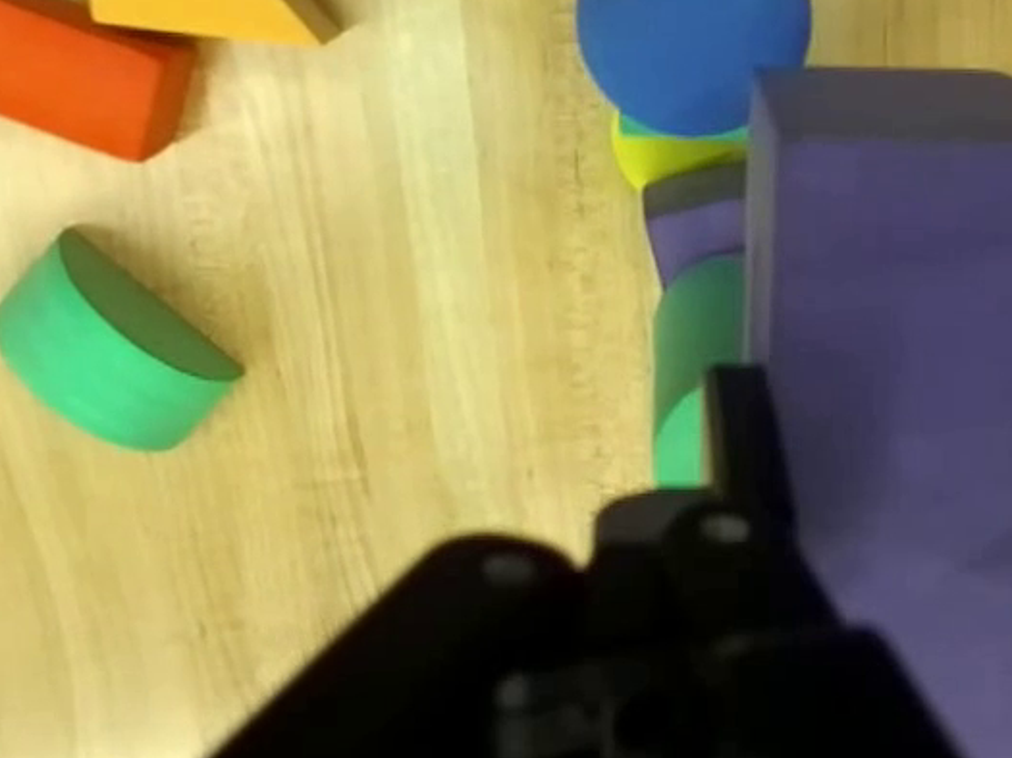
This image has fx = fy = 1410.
[request] Any idea how wide the green half-round is? Tell me briefly.
[reply] 53 mm or so.
[request] How far is the red rectangular block located at (x=45, y=64) located from the purple holed block located at (x=947, y=388)? Tell me briefly.
[reply] Estimated: 381 mm.
[request] What's the real length of the green half-round, longest dimension? Tell me briefly.
[reply] It comes to about 77 mm.
[request] Between the red rectangular block located at (x=45, y=64) and the purple holed block located at (x=947, y=388), what's closest to the camera? Tell me briefly.
[reply] The purple holed block, it seems.
